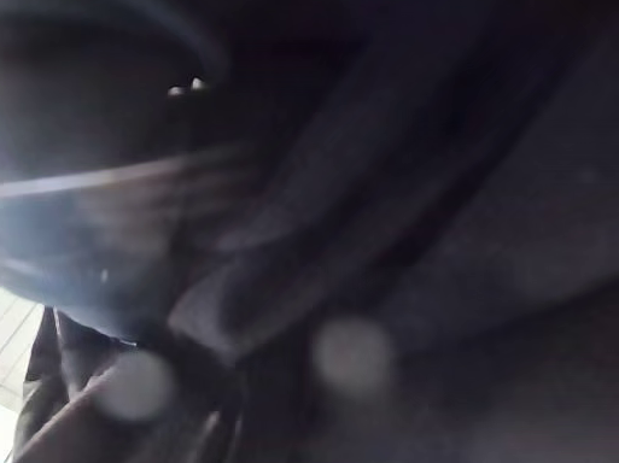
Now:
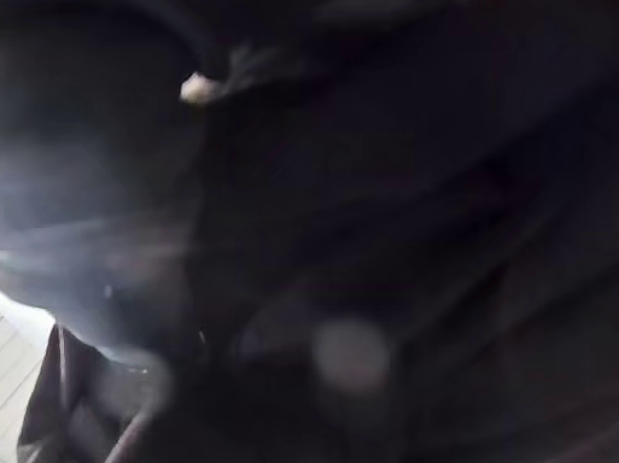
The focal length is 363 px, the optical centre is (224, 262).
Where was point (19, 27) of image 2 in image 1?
on the gripper
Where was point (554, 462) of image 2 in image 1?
on the gripper
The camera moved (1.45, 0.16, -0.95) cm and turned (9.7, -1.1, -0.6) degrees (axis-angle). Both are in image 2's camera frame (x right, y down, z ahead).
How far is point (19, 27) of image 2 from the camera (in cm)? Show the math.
Match in image 1: it moves with the camera, so can't triangulate
Depth: about 3.9 cm
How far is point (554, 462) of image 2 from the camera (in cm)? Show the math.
Match in image 1: it moves with the camera, so can't triangulate
Depth: about 7.3 cm
